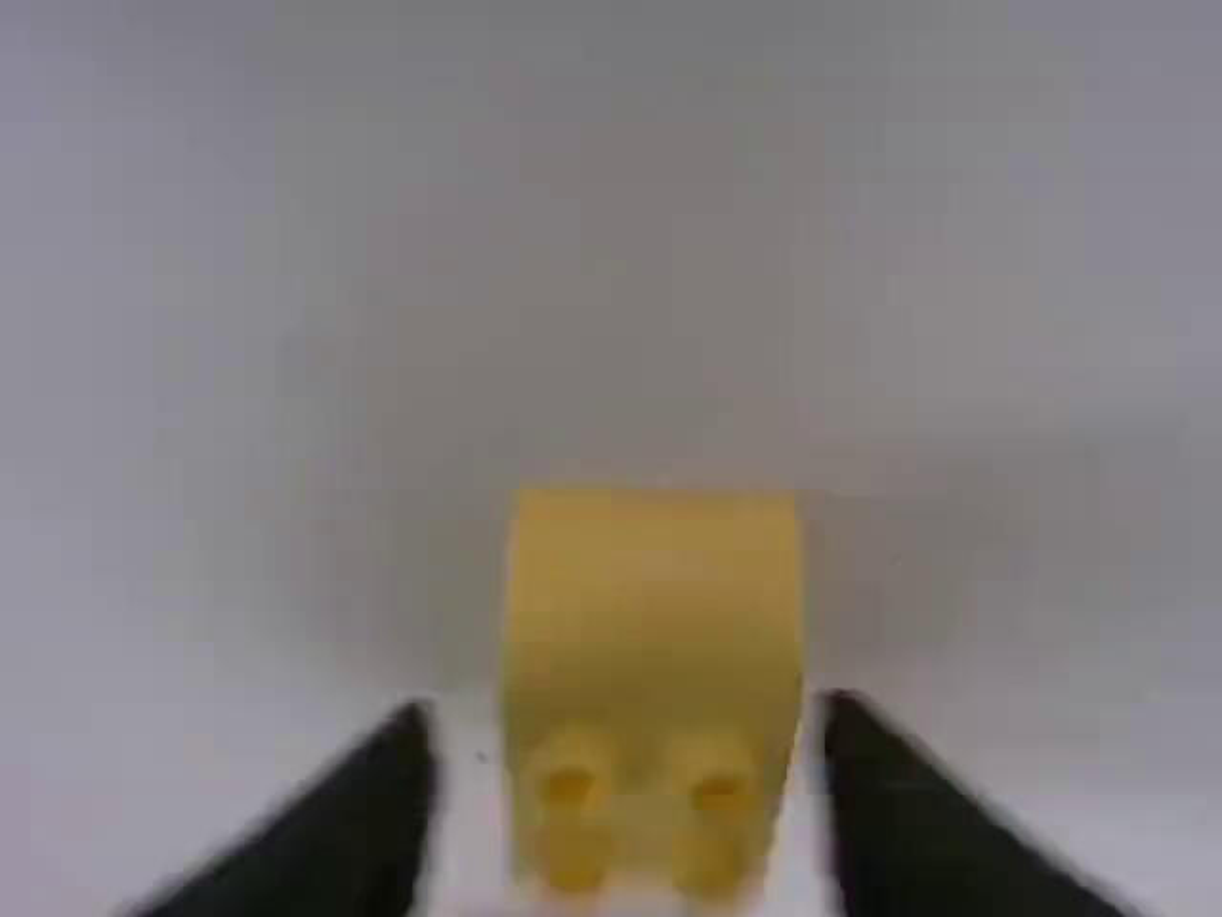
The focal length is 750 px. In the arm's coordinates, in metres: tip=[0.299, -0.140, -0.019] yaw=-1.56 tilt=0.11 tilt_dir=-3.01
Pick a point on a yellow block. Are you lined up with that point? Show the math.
Yellow block: pixel (650, 652)
Where the gripper would land: (631, 736)
Error right in the image ≈ 0.001 m
Error up in the image ≈ 0.025 m
Image right, in the arm's axes = (cos(yaw), sin(yaw)) = (cos(-1.56), sin(-1.56)) = (0.011, -1.000)
Image up, in the arm's axes = (-sin(yaw), cos(yaw)) = (1.000, 0.011)
Move = error right × image right + error up × image up = 0.001 × (0.011, -1.000) + 0.025 × (1.000, 0.011) = (0.025, -0.001) m
New position = tip + move = (0.299, -0.140) + (0.025, -0.001) = (0.324, -0.141) m
Distance to move = √(0.025² + (-0.001)²) = 0.025 m
Lined up (within 0.02 m)? 0.025 ≥ 0.02, so no
